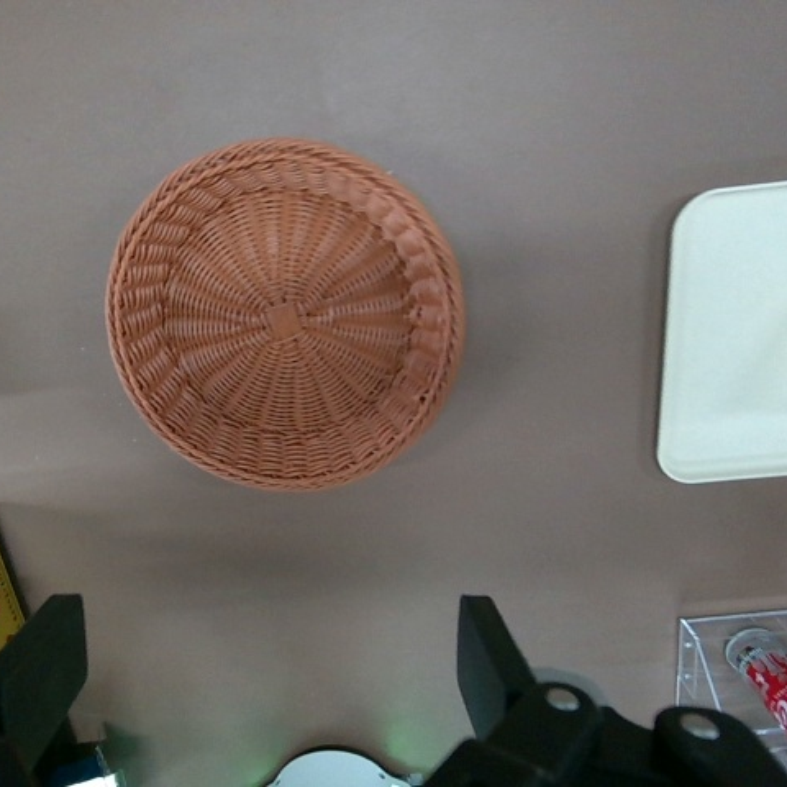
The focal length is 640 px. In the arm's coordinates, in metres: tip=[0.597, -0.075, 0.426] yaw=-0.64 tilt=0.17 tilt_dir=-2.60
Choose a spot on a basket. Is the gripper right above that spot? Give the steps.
Basket: pixel (284, 310)
Where the gripper would land: (337, 312)
Gap right in the picture: about -0.045 m
Gap up in the picture: about 0.002 m
Picture right, in the arm's axes = (cos(yaw), sin(yaw)) = (cos(-0.64), sin(-0.64)) = (0.802, -0.597)
Picture up, in the arm's axes = (-sin(yaw), cos(yaw)) = (0.597, 0.802)
Move = gap right * picture right + gap up * picture up = -0.045 * (0.802, -0.597) + 0.002 * (0.597, 0.802) = (-0.035, 0.028) m
New position = tip + move = (0.597, -0.075) + (-0.035, 0.028) = (0.562, -0.047) m
Distance to move = sqrt((-0.035)^2 + 0.028^2) = 0.045 m
Lined up (within 0.02 m)? 0.045 >= 0.02, so no
